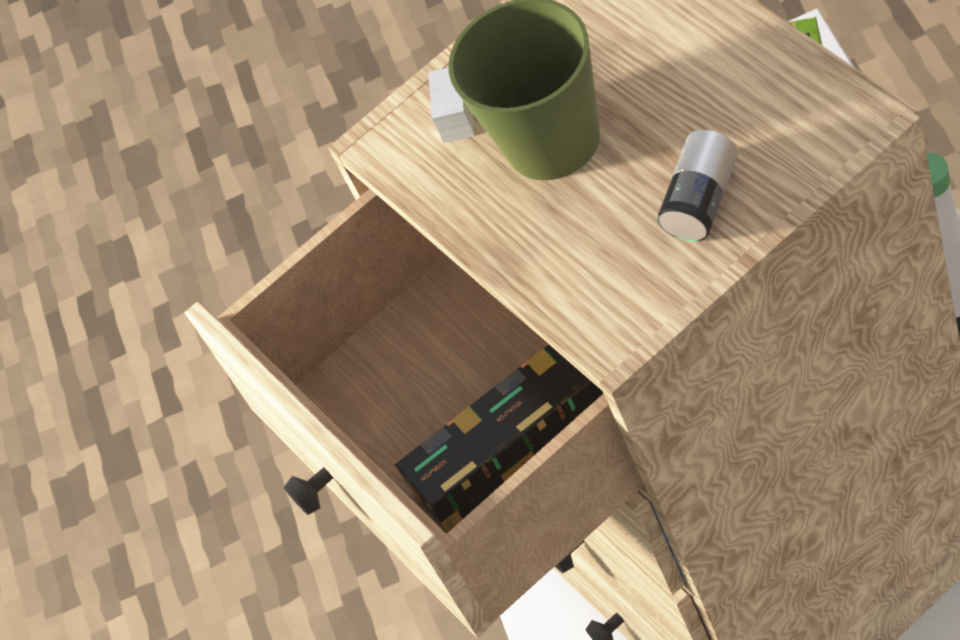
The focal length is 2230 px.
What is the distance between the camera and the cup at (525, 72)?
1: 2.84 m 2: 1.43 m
2
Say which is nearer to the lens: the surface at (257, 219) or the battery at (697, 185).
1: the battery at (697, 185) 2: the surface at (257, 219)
1
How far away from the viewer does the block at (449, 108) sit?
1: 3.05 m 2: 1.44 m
2
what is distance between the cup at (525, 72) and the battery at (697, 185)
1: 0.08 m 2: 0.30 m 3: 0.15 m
3
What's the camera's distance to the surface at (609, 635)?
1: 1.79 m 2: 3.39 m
1
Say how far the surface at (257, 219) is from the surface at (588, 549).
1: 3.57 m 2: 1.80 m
2
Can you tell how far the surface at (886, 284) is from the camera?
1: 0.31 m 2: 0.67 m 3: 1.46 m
3
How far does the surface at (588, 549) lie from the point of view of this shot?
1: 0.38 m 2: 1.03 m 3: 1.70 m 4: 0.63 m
3
